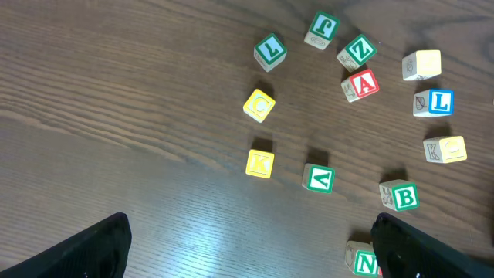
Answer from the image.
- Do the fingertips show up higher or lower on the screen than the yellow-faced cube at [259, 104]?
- Lower
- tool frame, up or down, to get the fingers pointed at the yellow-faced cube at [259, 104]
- Down
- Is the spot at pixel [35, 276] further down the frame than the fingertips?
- Yes
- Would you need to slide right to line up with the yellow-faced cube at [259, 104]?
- Yes
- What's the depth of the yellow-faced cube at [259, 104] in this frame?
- Around 30.4 cm
